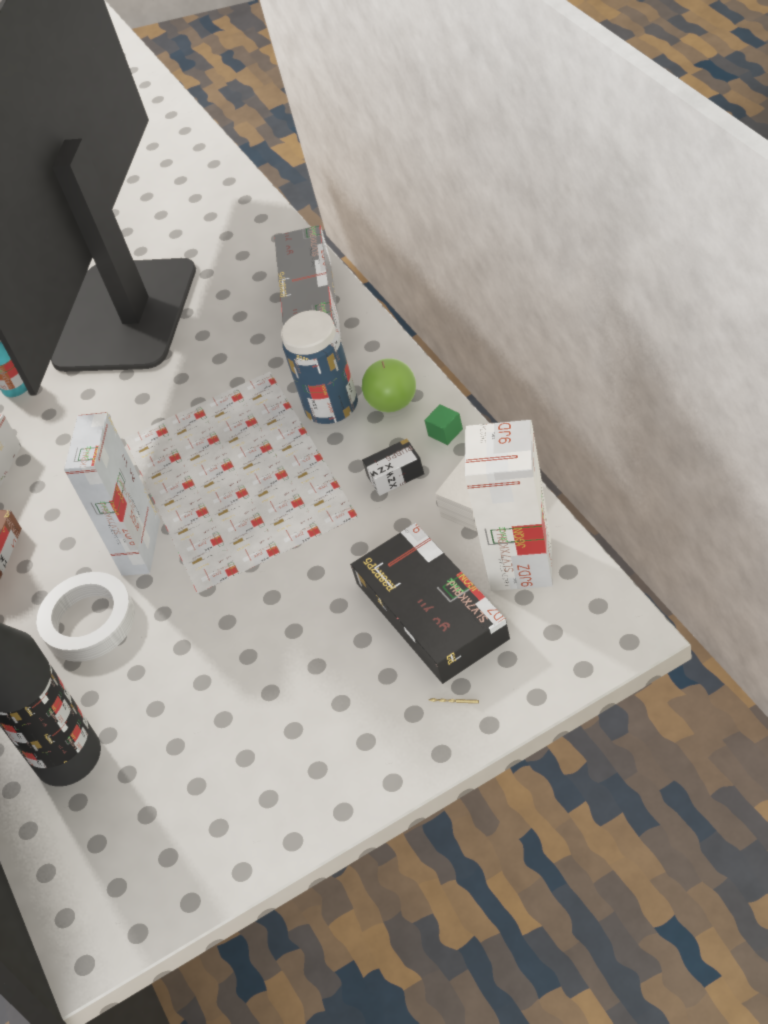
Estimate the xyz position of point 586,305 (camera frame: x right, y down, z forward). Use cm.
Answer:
(29.4, -30.0, 208.5)

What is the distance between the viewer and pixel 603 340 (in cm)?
209.3

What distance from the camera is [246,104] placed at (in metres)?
3.638

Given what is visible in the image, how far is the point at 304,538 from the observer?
170.1cm

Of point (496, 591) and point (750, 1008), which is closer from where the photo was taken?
point (496, 591)

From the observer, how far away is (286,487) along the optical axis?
5.772 feet

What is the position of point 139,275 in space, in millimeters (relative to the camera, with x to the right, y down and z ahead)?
(-341, -329, 2002)

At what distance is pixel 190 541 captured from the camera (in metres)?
1.733

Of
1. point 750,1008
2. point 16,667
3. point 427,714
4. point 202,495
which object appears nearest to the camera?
point 16,667

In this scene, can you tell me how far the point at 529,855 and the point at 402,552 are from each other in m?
0.771

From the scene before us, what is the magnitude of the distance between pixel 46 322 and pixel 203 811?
665 mm

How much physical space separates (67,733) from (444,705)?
0.394m

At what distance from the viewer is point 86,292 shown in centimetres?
206.6

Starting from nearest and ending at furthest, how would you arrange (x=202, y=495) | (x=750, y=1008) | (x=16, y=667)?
(x=16, y=667) → (x=202, y=495) → (x=750, y=1008)

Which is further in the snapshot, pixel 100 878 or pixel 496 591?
pixel 496 591

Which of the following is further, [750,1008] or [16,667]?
[750,1008]

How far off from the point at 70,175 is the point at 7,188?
0.429 ft

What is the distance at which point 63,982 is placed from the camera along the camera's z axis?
139.7 cm

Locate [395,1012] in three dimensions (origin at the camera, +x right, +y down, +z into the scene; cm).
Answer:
(1.7, 71.9, 206.5)

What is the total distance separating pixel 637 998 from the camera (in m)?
2.012

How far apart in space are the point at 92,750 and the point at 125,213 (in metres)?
0.964

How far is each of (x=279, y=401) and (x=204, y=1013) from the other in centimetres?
93.0

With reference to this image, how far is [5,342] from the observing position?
1.695 m
